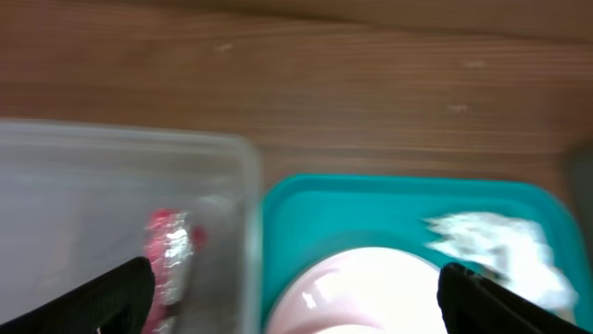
[request] If this photo were mirrored horizontally, on which side of the gripper would the white tissue appear, left or right?
[reply] left
[request] Which half of the photo, left or right, would you crop off to get rid of the white tissue?
[reply] right
